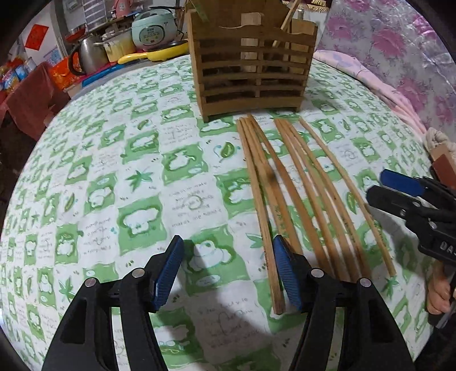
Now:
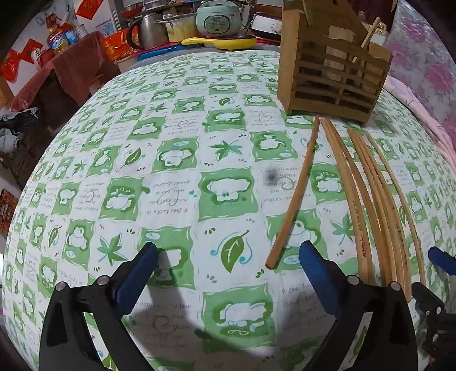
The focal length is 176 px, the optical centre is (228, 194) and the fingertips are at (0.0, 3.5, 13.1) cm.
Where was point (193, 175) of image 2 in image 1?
[113, 211]
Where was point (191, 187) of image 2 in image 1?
[112, 224]
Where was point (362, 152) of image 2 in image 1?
[292, 142]
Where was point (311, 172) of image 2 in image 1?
[223, 183]
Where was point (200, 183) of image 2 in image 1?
[118, 219]
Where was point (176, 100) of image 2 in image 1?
[102, 133]
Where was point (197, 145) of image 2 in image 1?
[116, 181]
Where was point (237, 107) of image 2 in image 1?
[153, 128]
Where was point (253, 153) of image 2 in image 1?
[162, 177]
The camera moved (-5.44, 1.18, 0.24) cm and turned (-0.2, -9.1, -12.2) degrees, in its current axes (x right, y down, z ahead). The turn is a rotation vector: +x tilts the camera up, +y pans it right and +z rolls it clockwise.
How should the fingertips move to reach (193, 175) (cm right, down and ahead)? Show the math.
In image 1: (113, 211)
Lens distortion: too large to triangulate
Estimated depth ≈ 14.7 cm
Right of the camera = (x - centre x) * depth / focal length = (193 - 228) * 14.7 / 176 = -2.9 cm
Down from the camera = (y - centre y) * depth / focal length = (175 - 194) * 14.7 / 176 = -1.6 cm
Offset = (right, down, depth) - fingertips = (-2.9, -1.6, 14.7) - (0.0, 3.5, 13.1) = (-2.9, -5.1, 1.6) cm
Would the fingertips close on that exact spot? no
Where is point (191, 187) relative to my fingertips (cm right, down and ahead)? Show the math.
In image 1: (112, 224)
Lens distortion: too large to triangulate
Estimated depth ≈ 14.1 cm
Right of the camera = (x - centre x) * depth / focal length = (191 - 228) * 14.1 / 176 = -3.0 cm
Down from the camera = (y - centre y) * depth / focal length = (187 - 194) * 14.1 / 176 = -0.6 cm
Offset = (right, down, depth) - fingertips = (-3.0, -0.6, 14.1) - (0.0, 3.5, 13.1) = (-3.0, -4.1, 1.0) cm
Would the fingertips close on that exact spot? no
